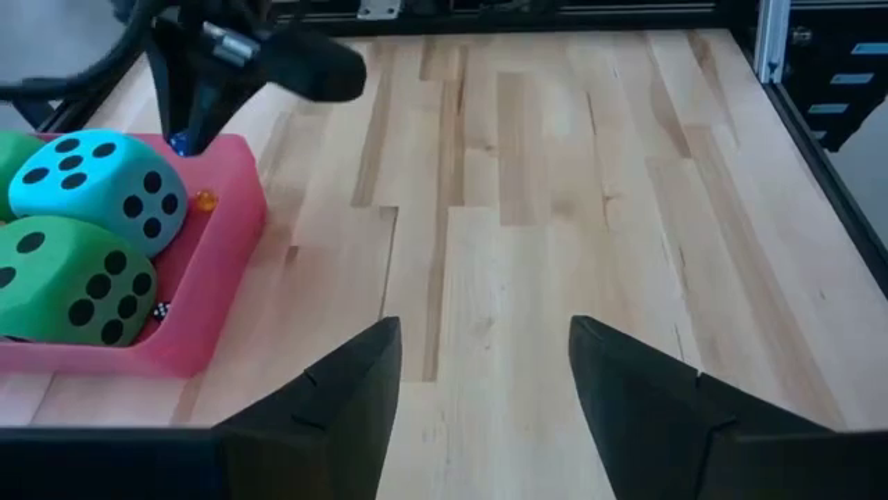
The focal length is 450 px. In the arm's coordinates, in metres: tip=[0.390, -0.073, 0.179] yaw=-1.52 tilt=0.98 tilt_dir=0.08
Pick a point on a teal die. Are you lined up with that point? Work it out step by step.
Teal die: at (97, 179)
Spot straight below the gripper: (480, 479)
Gap right in the image: about -0.261 m
Gap up in the image: about 0.178 m
Image right, in the arm's axes = (cos(yaw), sin(yaw)) = (cos(-1.52), sin(-1.52)) = (0.051, -0.999)
Image up, in the arm's axes = (-sin(yaw), cos(yaw)) = (0.999, 0.051)
Move = gap right * image right + gap up * image up = -0.261 * (0.051, -0.999) + 0.178 * (0.999, 0.051) = (0.165, 0.270) m
Target = tip + move = (0.390, -0.073) + (0.165, 0.270) = (0.555, 0.197) m
Length of the move = sqrt(0.165^2 + 0.270^2) = 0.316 m
Lined up (within 0.02 m)? 0.316 >= 0.02, so no
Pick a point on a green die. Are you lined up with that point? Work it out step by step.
Green die: at (78, 279)
Spot straight below the gripper: (480, 479)
Gap right in the image: about -0.247 m
Gap up in the image: about 0.103 m
Image right, in the arm's axes = (cos(yaw), sin(yaw)) = (cos(-1.52), sin(-1.52)) = (0.051, -0.999)
Image up, in the arm's axes = (-sin(yaw), cos(yaw)) = (0.999, 0.051)
Move = gap right * image right + gap up * image up = -0.247 * (0.051, -0.999) + 0.103 * (0.999, 0.051) = (0.090, 0.252) m
Target = tip + move = (0.390, -0.073) + (0.090, 0.252) = (0.480, 0.179) m
Length of the move = sqrt(0.090^2 + 0.252^2) = 0.268 m
Lined up (within 0.02 m)? 0.268 >= 0.02, so no
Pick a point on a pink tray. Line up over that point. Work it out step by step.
Pink tray: at (201, 263)
Spot straight below the gripper: (480, 479)
Gap right in the image: about -0.180 m
Gap up in the image: about 0.121 m
Image right, in the arm's axes = (cos(yaw), sin(yaw)) = (cos(-1.52), sin(-1.52)) = (0.051, -0.999)
Image up, in the arm's axes = (-sin(yaw), cos(yaw)) = (0.999, 0.051)
Move = gap right * image right + gap up * image up = -0.180 * (0.051, -0.999) + 0.121 * (0.999, 0.051) = (0.112, 0.186) m
Target = tip + move = (0.390, -0.073) + (0.112, 0.186) = (0.502, 0.113) m
Length of the move = sqrt(0.112^2 + 0.186^2) = 0.217 m
Already lined up (within 0.02 m)? 0.217 >= 0.02, so no
